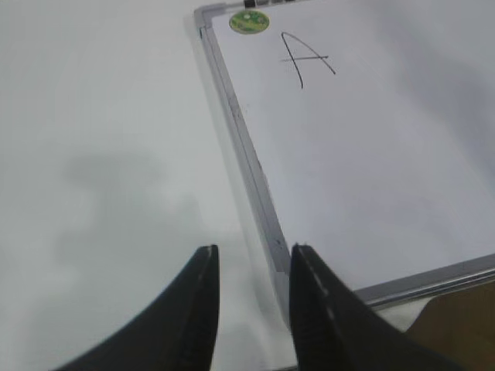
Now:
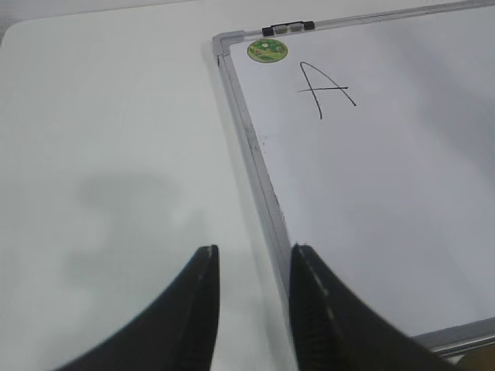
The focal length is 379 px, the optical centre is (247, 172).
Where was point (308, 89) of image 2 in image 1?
[290, 59]
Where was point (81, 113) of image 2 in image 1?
[66, 89]
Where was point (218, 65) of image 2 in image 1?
[201, 37]
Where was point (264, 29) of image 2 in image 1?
[245, 1]
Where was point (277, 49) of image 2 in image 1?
[259, 21]
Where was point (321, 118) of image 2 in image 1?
[302, 87]
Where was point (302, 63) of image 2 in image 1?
[284, 34]
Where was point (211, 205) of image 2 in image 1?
[198, 174]
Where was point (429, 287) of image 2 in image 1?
[404, 241]
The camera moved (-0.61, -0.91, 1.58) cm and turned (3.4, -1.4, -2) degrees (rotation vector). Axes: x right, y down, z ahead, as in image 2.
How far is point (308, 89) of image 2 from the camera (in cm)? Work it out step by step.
Match in image 1: (290, 59)
Lens distortion: small
Without the rotation = (290, 59) rotated by (-3.4, 1.4, 2) degrees = (302, 84)
Disparity in x = 302 − 308 = -6 px, too small to triangulate
Depth ≈ 49.1 cm
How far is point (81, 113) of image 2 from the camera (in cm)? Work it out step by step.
Match in image 1: (66, 89)
Lens distortion: small
Without the rotation = (66, 89) rotated by (-3.4, 1.4, 2) degrees = (82, 107)
Disparity in y = 107 − 113 = -6 px, too small to triangulate
Depth ≈ 47.7 cm
